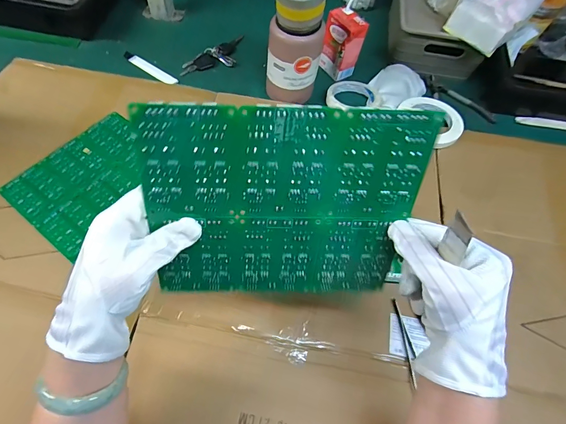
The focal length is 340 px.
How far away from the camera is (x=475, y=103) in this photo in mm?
657

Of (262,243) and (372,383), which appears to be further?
(372,383)

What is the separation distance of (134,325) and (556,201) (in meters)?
0.65

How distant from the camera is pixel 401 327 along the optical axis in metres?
0.44

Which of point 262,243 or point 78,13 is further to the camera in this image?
point 78,13

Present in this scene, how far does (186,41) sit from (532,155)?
2.234ft

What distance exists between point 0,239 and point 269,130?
49.4 cm

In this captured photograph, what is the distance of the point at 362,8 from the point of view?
0.78 m

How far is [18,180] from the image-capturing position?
457 mm

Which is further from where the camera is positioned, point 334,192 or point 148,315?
point 148,315

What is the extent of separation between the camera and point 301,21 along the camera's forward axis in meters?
0.51

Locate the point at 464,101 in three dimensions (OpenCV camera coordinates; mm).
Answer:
(338, -207, 659)

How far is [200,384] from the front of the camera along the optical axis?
0.38 meters

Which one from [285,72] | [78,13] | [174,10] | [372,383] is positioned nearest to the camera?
[372,383]

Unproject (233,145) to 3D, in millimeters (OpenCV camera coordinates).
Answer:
(-35, -46, 231)

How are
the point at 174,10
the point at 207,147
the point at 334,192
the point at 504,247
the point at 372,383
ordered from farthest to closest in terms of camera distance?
the point at 174,10 > the point at 504,247 > the point at 372,383 > the point at 334,192 > the point at 207,147

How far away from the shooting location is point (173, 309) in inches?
16.50

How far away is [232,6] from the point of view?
29.27 inches

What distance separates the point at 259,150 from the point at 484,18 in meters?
0.55

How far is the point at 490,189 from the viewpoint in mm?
546

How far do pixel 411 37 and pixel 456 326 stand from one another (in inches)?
22.19

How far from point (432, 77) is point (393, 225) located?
0.53m

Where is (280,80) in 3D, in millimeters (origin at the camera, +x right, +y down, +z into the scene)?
(-5, -226, 580)
